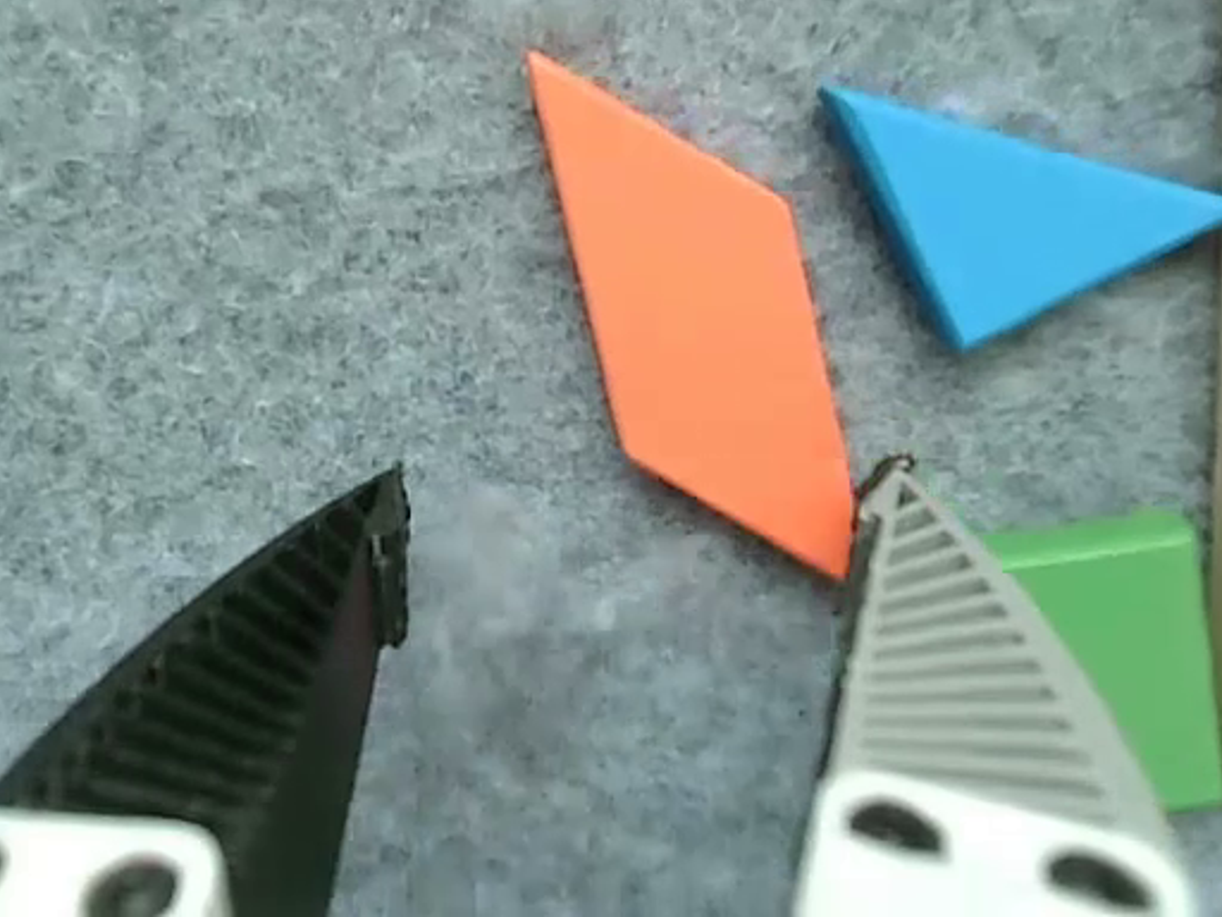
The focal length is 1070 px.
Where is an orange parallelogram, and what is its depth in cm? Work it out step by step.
Position in the image: (695, 309)
Opposite edges: (593, 338), (811, 284)
Size in pixels = √((811 - 593)² + (338 - 284)²) = 225 px
Real size ≈ 2.5 cm
Distance = focal length · real size / size in pixels = 1070 · 2.5 / 225 = 11.9 cm
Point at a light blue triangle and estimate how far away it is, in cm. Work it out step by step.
Position in the image: (1006, 211)
Opposite edges: (970, 347), (1029, 143)
Size in pixels = √((1029 - 970)² + (347 - 143)²) = 212 px
Real size ≈ 2.3 cm
Distance = focal length · real size / size in pixels = 1070 · 2.3 / 212 = 11.6 cm
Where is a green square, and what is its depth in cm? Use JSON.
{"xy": [1113, 607], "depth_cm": 12.4}
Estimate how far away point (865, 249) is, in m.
0.131
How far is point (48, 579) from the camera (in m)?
0.149
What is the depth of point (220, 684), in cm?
9.4
